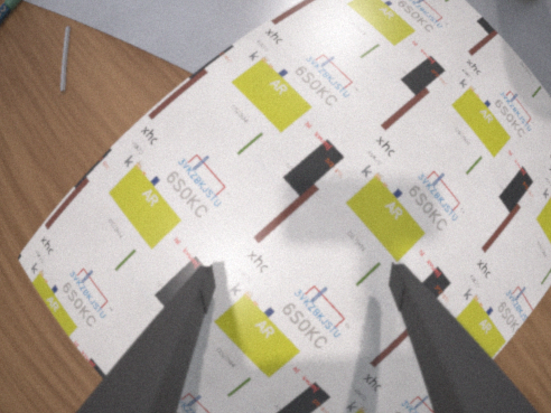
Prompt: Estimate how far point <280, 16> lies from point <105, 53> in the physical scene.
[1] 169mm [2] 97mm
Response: [2] 97mm

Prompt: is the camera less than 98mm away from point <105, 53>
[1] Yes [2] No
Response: [2] No

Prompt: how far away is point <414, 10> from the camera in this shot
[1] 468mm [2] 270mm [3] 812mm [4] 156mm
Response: [4] 156mm

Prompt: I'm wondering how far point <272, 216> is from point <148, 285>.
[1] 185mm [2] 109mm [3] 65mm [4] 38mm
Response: [3] 65mm

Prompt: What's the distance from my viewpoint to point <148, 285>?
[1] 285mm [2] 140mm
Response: [2] 140mm

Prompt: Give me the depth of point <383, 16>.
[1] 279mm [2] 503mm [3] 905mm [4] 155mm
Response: [4] 155mm

